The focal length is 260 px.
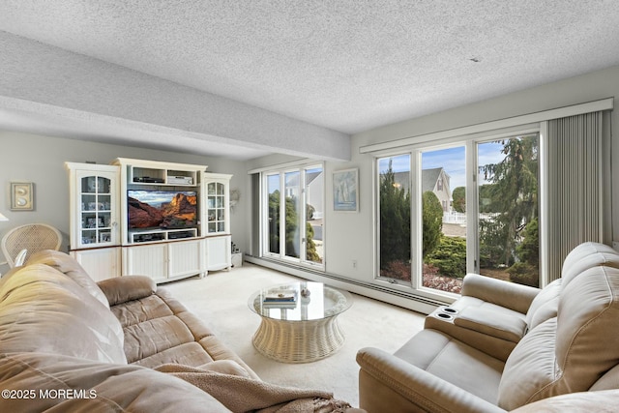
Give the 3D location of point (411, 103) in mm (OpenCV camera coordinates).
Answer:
(1055, -1070, 2701)

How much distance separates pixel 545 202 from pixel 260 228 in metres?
4.75

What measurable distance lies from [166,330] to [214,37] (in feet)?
6.46

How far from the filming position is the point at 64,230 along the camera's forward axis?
403 centimetres

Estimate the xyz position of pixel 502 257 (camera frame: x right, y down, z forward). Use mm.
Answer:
(1993, 529, 2699)

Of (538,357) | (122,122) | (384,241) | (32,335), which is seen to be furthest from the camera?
(384,241)

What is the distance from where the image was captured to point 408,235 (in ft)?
11.2

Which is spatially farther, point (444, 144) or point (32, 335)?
point (444, 144)

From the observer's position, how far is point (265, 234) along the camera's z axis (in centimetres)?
577

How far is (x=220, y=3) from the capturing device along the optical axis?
136cm

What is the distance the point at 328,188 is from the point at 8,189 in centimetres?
456

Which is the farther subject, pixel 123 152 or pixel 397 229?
pixel 123 152

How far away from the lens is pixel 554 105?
2.26 metres

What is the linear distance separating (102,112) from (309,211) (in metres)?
3.41

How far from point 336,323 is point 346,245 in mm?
1639

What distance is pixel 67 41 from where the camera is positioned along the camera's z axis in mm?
1661

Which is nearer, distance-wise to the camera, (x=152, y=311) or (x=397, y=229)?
(x=152, y=311)

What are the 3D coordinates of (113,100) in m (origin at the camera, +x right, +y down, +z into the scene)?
(-1.46, -0.79, 1.94)

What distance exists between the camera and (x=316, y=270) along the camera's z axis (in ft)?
14.6

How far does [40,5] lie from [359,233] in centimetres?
356

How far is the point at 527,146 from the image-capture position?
2518 mm

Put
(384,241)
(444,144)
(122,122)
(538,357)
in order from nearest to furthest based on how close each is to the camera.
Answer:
1. (538,357)
2. (122,122)
3. (444,144)
4. (384,241)

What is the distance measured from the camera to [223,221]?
210 inches
